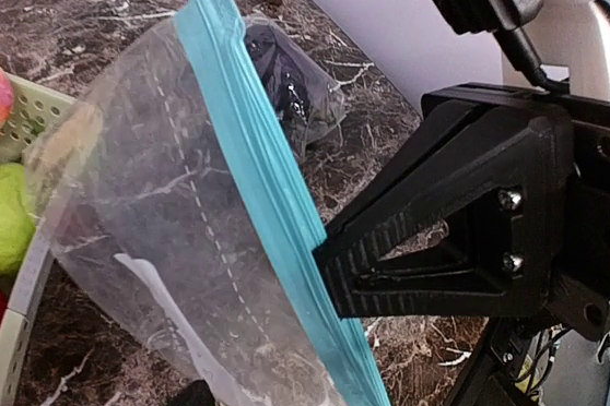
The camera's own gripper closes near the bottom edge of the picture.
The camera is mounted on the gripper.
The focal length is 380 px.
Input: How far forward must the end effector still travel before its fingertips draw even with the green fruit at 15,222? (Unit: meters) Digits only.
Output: 0.072
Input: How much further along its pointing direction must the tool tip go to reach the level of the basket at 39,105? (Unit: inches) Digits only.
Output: 5.7
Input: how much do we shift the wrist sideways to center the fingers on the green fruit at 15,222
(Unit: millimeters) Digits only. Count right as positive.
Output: -183
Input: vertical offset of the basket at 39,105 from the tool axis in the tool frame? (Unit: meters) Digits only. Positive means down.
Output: -0.069
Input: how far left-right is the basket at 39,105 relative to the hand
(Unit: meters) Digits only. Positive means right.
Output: -0.215
